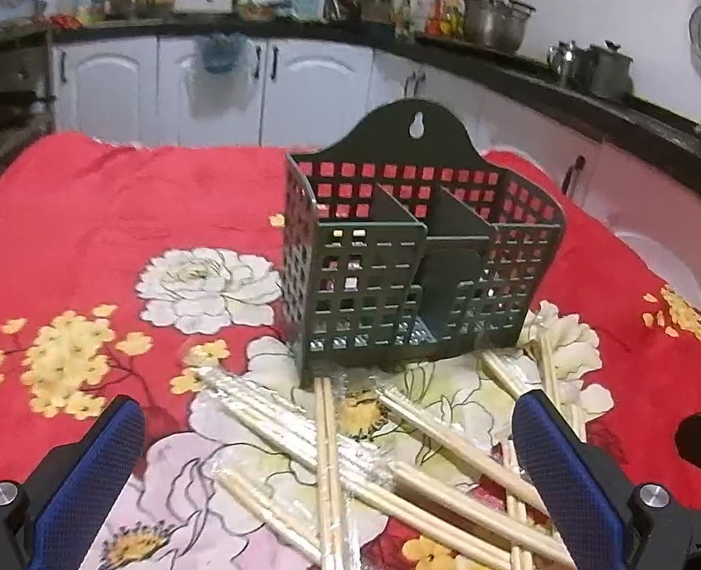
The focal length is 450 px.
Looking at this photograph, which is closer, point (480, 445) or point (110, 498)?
point (110, 498)

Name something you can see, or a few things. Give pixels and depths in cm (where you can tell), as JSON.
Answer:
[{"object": "dark countertop", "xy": [686, 122], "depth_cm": 87.9}, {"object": "dark green slotted utensil holder", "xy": [417, 260]}]

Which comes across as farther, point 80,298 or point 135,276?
point 135,276

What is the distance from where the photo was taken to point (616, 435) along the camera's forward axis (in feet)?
0.865

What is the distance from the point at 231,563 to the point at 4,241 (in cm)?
36.0

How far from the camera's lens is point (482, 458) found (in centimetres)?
22.6

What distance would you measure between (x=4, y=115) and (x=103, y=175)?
1124 mm

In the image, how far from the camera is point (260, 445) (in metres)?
0.227

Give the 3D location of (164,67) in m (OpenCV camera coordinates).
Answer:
(-0.675, -0.803, 1.410)

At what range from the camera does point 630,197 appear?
56.2 cm

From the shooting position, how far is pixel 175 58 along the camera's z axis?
1.403 metres

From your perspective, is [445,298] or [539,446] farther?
[445,298]

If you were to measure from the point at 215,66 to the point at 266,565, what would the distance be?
160.3 centimetres

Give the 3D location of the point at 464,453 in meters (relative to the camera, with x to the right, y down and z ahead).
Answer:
(0.064, 0.092, 0.229)

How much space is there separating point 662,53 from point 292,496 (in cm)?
137.6

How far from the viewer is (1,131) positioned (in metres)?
1.083

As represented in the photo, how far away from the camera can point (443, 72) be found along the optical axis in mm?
1095

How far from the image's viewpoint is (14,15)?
3.169 ft
